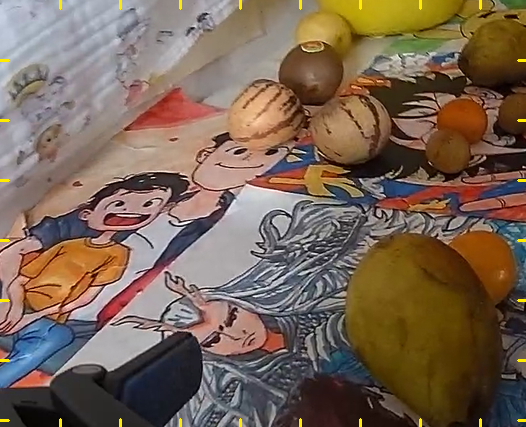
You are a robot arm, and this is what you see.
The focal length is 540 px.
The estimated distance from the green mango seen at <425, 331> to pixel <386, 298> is 17 mm.
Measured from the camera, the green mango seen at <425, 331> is 158 mm away.
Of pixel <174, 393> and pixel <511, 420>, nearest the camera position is pixel <174, 393>.
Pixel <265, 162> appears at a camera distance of 376 mm.
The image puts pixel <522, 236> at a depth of 241 mm.
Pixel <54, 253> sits 330 mm from the camera.
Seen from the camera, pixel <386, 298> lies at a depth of 169 mm.
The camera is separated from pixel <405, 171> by 319 mm.
